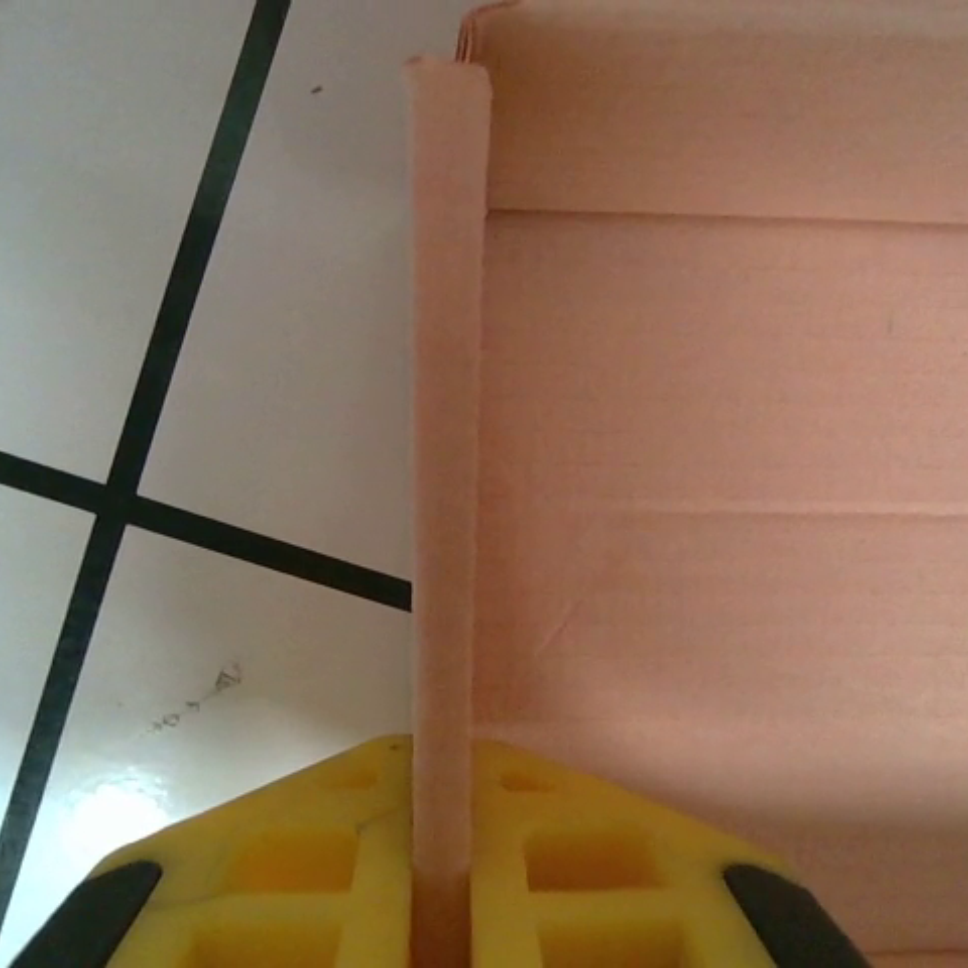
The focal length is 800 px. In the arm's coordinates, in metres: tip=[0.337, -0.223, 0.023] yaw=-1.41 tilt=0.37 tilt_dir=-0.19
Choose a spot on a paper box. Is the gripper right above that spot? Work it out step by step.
Paper box: at (753, 505)
Spot straight below the gripper: (421, 725)
Gap right in the image ≈ 0.045 m
Gap up in the image ≈ 0.031 m
Image right, in the arm's axes = (cos(yaw), sin(yaw)) = (cos(-1.41), sin(-1.41)) = (0.160, -0.987)
Image up, in the arm's axes = (-sin(yaw), cos(yaw)) = (0.987, 0.160)
Move = gap right * image right + gap up * image up = 0.045 * (0.160, -0.987) + 0.031 * (0.987, 0.160) = (0.038, -0.039) m
New position = tip + move = (0.337, -0.223) + (0.038, -0.039) = (0.375, -0.262) m
Length of the move = sqrt(0.038^2 + (-0.039)^2) = 0.054 m
Lined up (within 0.02 m)? 0.054 >= 0.02, so no
